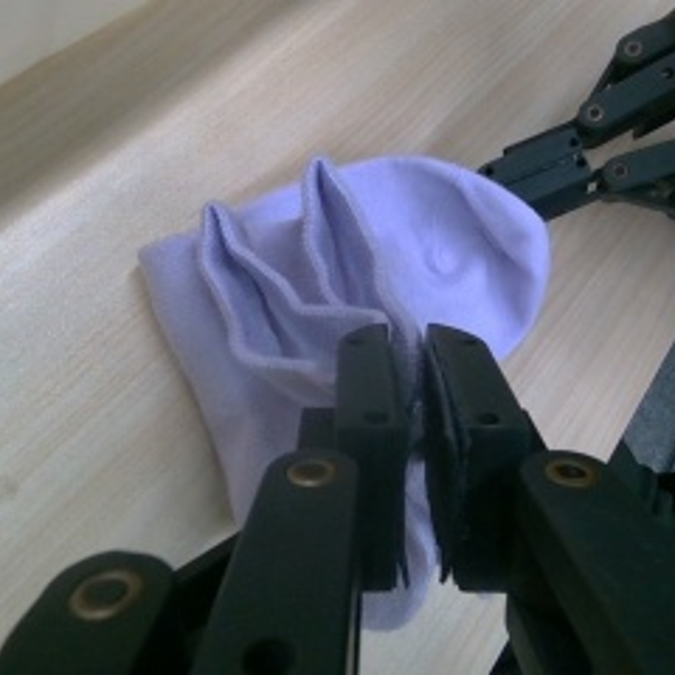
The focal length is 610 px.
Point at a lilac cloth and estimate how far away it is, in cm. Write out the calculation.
Position in the image: (451, 268)
Edge pixels: (191, 385), (500, 189)
Span in pixels = √((500 - 191)² + (385 - 189)²) = 366 px
True span ≈ 10.1 cm
Depth = focal length × true span / span in pixels = 610 × 10.1 / 366 = 16.8 cm
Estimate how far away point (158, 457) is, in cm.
15.7
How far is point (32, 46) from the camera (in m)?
0.141
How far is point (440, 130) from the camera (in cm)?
21.4
